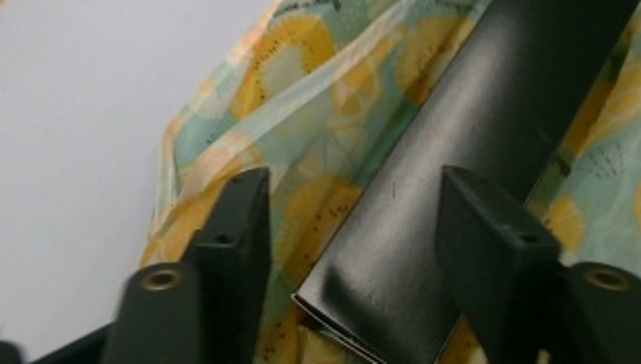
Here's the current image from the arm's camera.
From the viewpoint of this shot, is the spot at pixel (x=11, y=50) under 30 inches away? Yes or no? yes
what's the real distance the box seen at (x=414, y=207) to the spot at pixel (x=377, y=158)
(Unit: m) It's about 0.042 meters.
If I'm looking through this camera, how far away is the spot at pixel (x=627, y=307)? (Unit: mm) Depth: 62 millimeters.
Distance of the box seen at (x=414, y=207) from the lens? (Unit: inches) The box seen at (x=414, y=207) sits about 5.9 inches away.
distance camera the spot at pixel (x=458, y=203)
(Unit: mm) Roughly 93 millimeters from the viewpoint.
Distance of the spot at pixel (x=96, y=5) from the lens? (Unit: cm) Roughly 30.1 centimeters.
